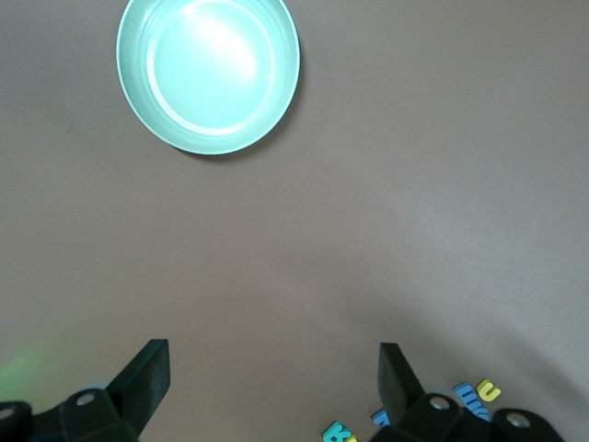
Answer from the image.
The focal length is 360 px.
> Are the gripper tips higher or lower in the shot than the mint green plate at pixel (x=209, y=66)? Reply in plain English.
The gripper tips are lower in the shot.
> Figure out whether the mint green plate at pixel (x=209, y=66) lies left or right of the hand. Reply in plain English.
Horizontally, the mint green plate at pixel (x=209, y=66) is offset from the gripper to the left.
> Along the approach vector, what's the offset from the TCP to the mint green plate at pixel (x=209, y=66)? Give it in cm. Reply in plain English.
Only counting the approach direction, the mint green plate at pixel (x=209, y=66) is forward of the fingertip plane by 25.5 centimetres.
